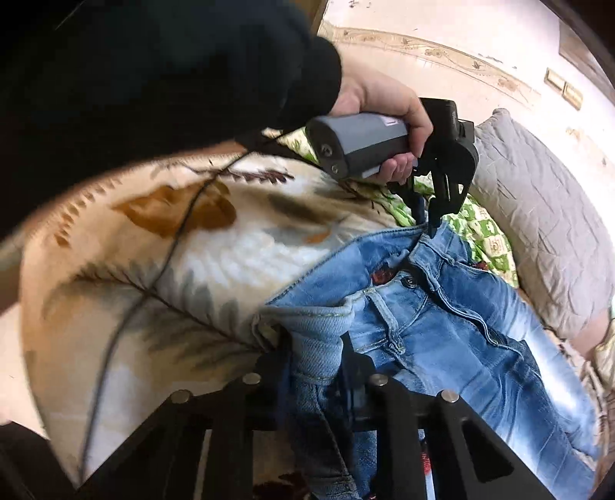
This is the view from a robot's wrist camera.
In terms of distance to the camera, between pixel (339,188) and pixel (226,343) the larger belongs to pixel (339,188).
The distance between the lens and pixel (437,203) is 257 millimeters.
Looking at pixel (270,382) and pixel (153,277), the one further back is pixel (153,277).
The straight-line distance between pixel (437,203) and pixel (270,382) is 280 millimeters.
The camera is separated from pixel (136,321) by 110 millimeters.
